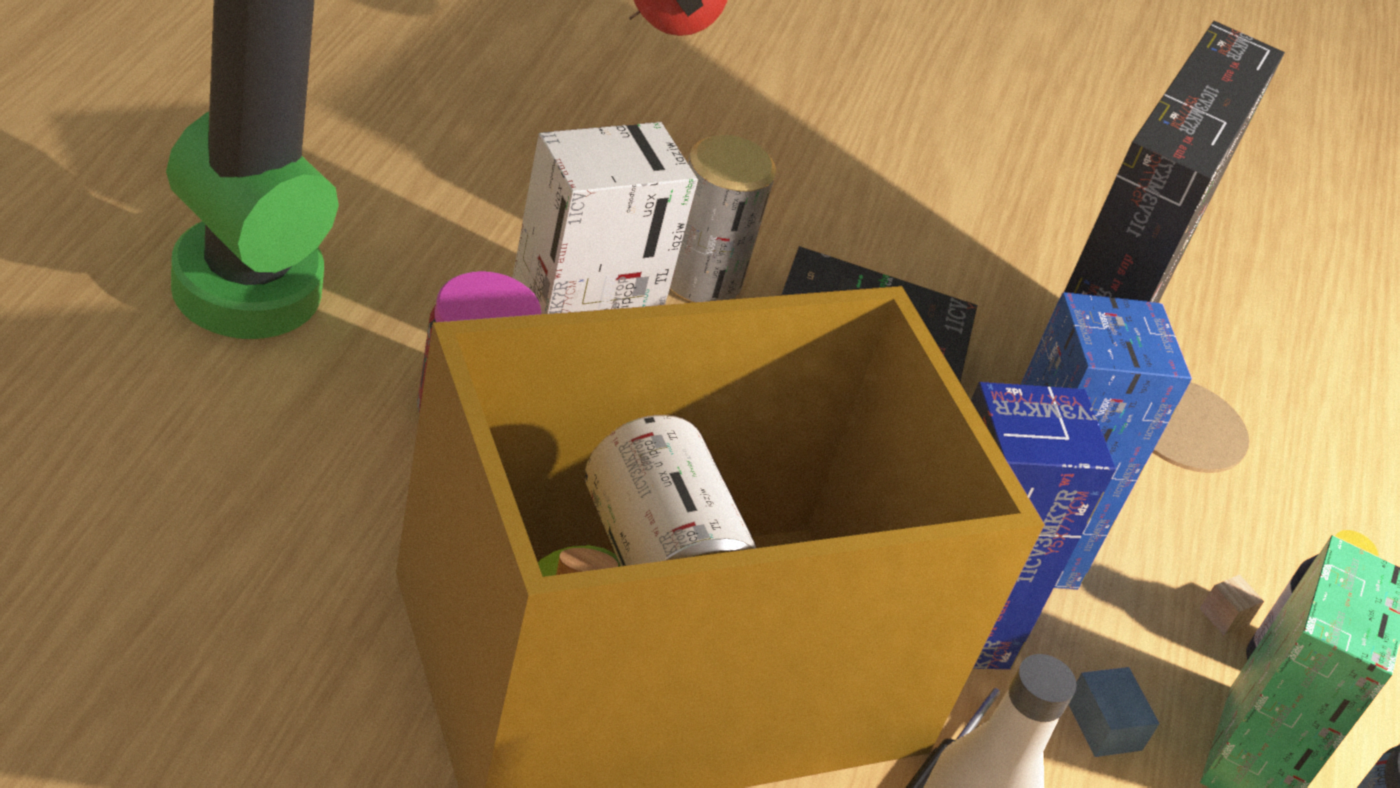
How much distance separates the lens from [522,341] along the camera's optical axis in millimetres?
1062

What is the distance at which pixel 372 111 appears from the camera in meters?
1.54

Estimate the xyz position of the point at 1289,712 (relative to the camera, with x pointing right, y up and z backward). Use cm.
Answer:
(36.3, -19.6, -113.8)

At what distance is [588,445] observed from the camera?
1148 millimetres

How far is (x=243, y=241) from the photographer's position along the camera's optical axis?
1.24 meters

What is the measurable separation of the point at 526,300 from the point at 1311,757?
1.917ft

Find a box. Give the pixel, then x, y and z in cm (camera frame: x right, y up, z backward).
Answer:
(1310, 673), at (36.8, -16.8, -111.4)

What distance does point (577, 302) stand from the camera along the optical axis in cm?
130.9

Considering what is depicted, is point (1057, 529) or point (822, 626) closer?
point (822, 626)

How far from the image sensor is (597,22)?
1703 millimetres

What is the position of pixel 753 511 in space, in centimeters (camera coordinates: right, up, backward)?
(3.6, -8.0, -125.5)

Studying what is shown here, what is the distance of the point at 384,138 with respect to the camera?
1513 millimetres

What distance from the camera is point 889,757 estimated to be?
1.16 m

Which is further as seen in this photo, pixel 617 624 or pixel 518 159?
pixel 518 159

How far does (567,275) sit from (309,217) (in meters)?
0.18

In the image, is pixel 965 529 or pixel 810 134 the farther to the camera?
pixel 810 134

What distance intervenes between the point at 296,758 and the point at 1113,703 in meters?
0.52

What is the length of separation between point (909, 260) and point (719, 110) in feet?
0.77
